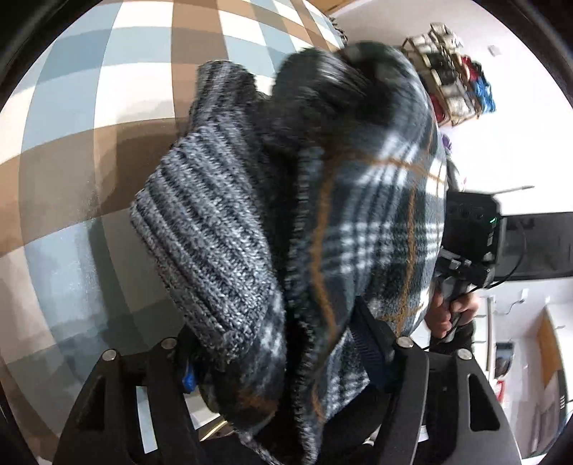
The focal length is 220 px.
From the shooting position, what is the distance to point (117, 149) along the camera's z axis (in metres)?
0.114

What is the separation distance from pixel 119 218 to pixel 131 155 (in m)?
0.047

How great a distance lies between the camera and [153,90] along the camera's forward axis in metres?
0.128

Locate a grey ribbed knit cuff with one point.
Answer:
(211, 229)

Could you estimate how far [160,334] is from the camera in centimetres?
13.1

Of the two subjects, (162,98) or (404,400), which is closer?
(404,400)

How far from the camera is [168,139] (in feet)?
0.468

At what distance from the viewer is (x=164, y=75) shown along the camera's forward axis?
0.132 m

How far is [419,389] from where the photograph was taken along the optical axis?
5.1 cm

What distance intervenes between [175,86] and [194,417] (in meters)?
0.292

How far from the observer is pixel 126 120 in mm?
116

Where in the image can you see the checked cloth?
(107,107)

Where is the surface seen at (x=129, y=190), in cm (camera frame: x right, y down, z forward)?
(-11.0, -3.8, 12.2)

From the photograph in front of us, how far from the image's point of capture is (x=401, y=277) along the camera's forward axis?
0.114 meters

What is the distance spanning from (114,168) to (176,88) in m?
0.094

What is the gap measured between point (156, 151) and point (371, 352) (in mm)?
189

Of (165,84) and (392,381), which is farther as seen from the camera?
(165,84)

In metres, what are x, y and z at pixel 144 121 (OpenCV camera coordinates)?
(-0.112, -0.096, 0.127)
